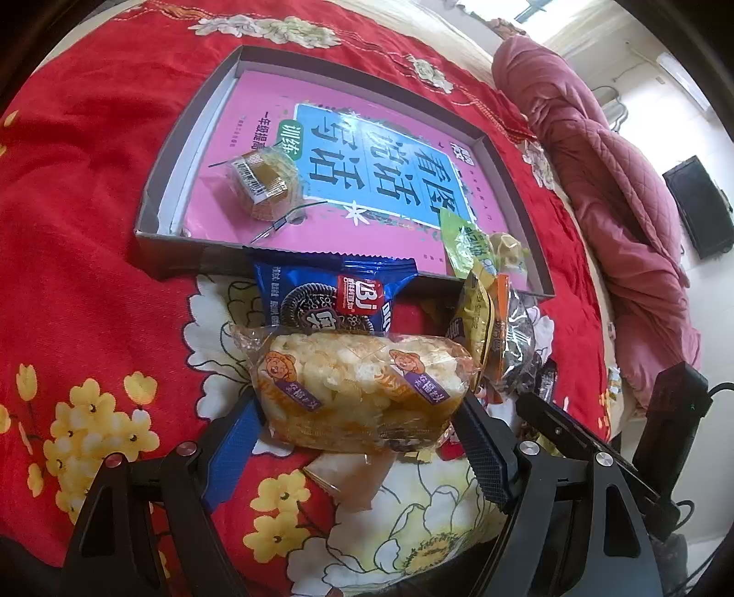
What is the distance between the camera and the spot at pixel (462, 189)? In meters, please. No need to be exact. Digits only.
0.25
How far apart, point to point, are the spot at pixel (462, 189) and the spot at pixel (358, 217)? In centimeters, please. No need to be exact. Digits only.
14
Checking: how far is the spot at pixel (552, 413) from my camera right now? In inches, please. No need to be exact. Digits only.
6
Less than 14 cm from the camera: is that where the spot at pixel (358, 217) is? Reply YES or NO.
NO
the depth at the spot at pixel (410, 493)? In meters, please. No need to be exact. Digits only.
0.13
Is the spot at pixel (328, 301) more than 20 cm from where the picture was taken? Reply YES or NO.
NO
